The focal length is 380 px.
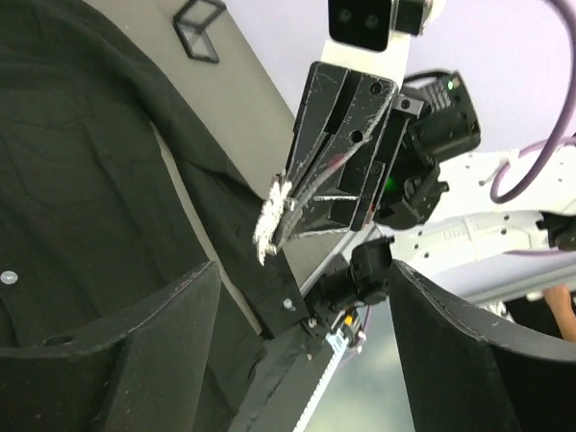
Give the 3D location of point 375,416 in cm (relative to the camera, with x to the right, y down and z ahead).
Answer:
(14.2, 32.4, 59.6)

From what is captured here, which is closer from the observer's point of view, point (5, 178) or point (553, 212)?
point (5, 178)

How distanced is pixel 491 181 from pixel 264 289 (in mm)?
311

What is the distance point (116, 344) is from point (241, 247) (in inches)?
18.03

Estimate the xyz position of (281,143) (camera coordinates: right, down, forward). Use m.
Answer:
(-0.013, -0.143, 0.749)

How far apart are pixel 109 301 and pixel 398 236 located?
384 millimetres

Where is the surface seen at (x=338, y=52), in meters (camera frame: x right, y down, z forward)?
(0.034, -0.108, 0.249)

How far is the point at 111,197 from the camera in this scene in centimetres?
42.1

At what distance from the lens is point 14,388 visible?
0.049 m

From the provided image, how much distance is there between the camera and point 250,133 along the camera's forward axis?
682 mm

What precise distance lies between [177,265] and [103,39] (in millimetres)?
290

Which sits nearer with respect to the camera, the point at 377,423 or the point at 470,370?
the point at 470,370

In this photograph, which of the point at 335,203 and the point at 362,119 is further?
the point at 335,203

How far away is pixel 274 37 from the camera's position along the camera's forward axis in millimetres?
821

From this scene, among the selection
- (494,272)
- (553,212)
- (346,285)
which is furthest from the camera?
(494,272)

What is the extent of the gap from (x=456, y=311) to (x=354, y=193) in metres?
0.166

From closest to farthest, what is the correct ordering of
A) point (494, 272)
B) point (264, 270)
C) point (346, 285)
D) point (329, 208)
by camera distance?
1. point (329, 208)
2. point (264, 270)
3. point (346, 285)
4. point (494, 272)

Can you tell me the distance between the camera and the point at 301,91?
33.09 inches

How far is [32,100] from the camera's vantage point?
0.403 m

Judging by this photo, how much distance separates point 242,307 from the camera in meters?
0.498

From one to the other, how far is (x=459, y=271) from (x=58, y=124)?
803 mm

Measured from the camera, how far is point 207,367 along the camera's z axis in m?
0.415

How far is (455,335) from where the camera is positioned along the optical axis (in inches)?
3.10
